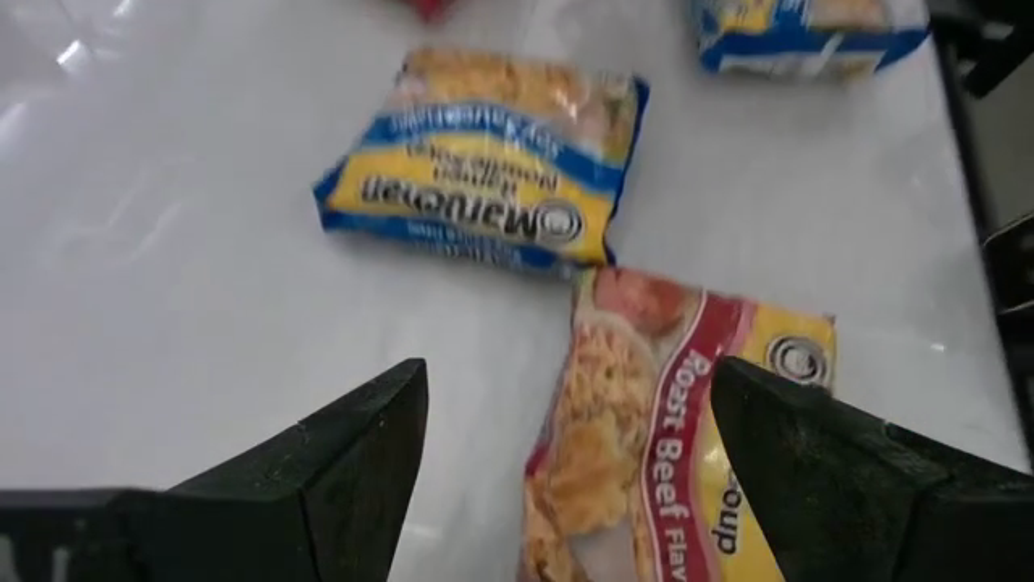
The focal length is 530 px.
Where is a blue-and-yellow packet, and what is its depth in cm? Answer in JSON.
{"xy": [487, 162], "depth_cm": 22.7}
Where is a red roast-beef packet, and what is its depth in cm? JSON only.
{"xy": [679, 427], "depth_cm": 17.7}
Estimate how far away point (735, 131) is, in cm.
28.8
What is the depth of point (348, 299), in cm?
22.8
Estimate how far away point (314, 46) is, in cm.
29.7
